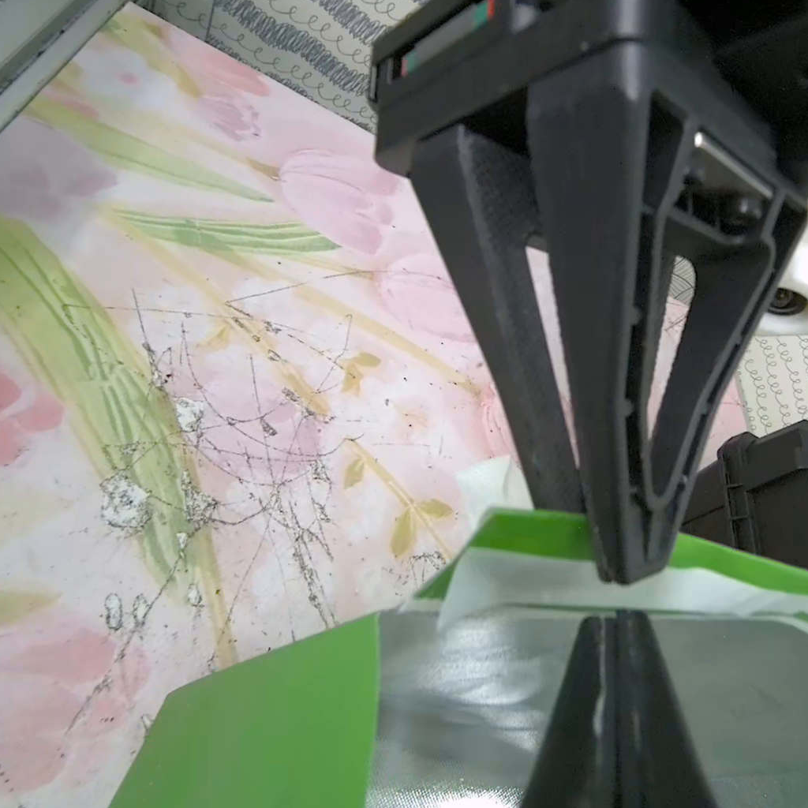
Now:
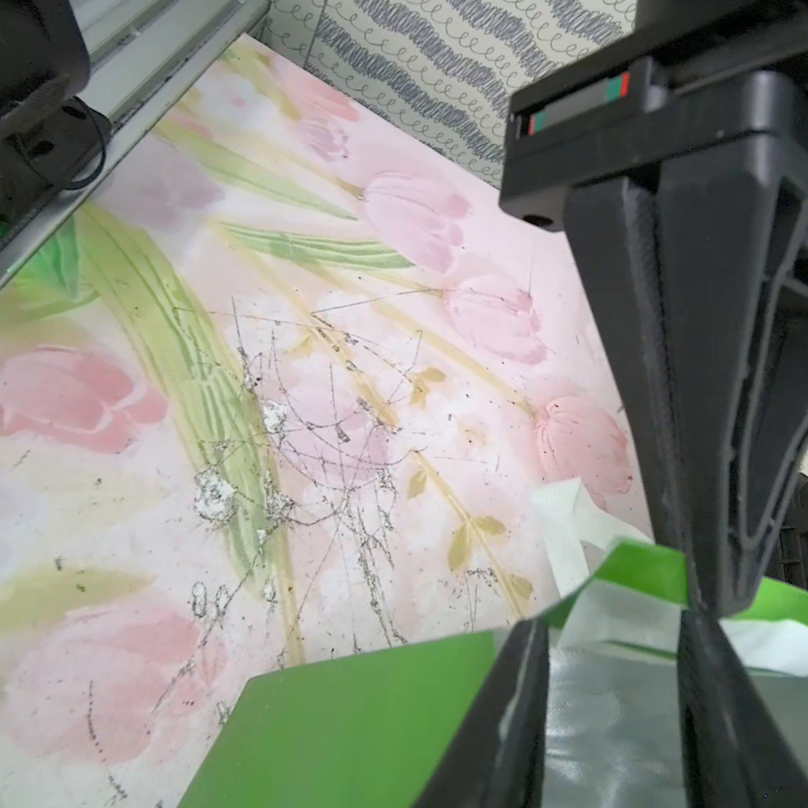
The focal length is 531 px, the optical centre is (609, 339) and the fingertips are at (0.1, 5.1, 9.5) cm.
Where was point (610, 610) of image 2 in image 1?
[498, 577]
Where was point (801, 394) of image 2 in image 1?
[711, 343]
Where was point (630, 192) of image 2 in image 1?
[466, 141]
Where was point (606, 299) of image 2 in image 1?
[458, 256]
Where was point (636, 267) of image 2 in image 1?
[478, 219]
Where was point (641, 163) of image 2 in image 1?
[508, 92]
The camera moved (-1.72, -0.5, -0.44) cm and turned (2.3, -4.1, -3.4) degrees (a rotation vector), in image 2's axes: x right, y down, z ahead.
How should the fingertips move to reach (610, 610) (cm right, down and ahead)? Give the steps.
Same point in image 1: (498, 577)
Lens distortion: small
Without the rotation = (498, 577) rotated by (-2.3, 4.1, 3.4) degrees = (521, 594)
Shift in x = 521 - 610 = -89 px
Pixels from centre = 521 - 609 = -88 px
Depth = (focal length × move right - pixels from centre × move ahead) / shift = (531 × (-1.72) - (-88) × (-0.44)) / (-89) = (-913.32 - 38.72) / (-89) = -952.04 / (-89) = 10.7 cm
Right of the camera ≈ 0.0 cm
Down from the camera ≈ 5.1 cm
Offset = (right, down, depth) - fingertips = (0.0, 5.1, 10.7) - (0.1, 5.1, 9.5) = (-0.1, 0.0, 1.2) cm
If I closed now, would that point be between the fingertips? maybe
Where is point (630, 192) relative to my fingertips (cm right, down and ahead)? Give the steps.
Same point in image 1: (466, 141)
Lens distortion: small
Without the rotation = (466, 141) rotated by (-2.3, 4.1, 3.4) degrees = (519, 161)
Shift in x = 519 - 630 = -111 px
Pixels from centre = 519 - 609 = -90 px
Depth = (focal length × move right - pixels from centre × move ahead) / shift = (531 × (-1.72) - (-90) × (-0.44)) / (-111) = (-913.32 - 39.6) / (-111) = -952.92 / (-111) = 8.6 cm
Right of the camera ≈ 0.4 cm
Down from the camera ≈ -2.2 cm
Offset = (right, down, depth) - fingertips = (0.4, -2.2, 8.6) - (0.1, 5.1, 9.5) = (0.3, -7.3, -0.9) cm
If I closed now, would that point be between the fingertips? no
